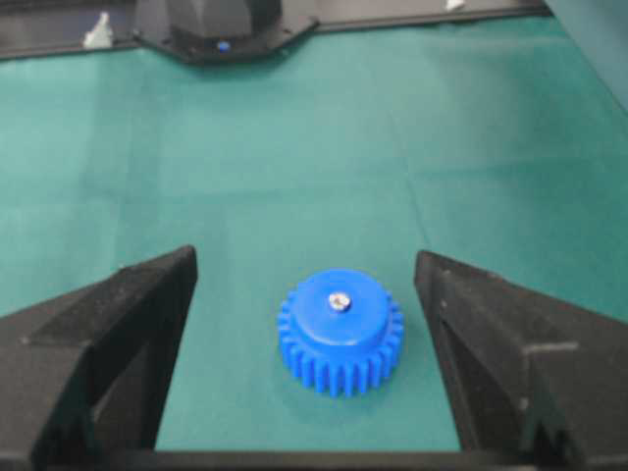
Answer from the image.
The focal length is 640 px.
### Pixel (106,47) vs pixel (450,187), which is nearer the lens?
pixel (450,187)

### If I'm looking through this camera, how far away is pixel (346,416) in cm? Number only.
39.2

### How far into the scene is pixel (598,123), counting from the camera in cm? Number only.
58.5

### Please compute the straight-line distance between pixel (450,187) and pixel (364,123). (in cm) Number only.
11.2

